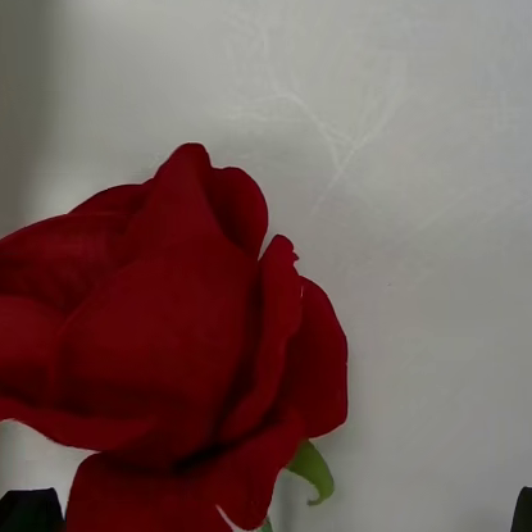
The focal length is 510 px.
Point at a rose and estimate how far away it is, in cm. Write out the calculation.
Position in the image: (163, 371)
Endpoints: (71, 211), (252, 530)
Size in the image = √((252 - 71)² + (530 - 211)²) = 367 px
Actual size ≈ 6.8 cm
Depth = focal length · actual size / size in the image = 510 · 6.8 / 367 = 9.4 cm
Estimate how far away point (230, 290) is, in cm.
10.0
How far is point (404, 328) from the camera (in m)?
0.146
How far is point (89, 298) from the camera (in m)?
0.087
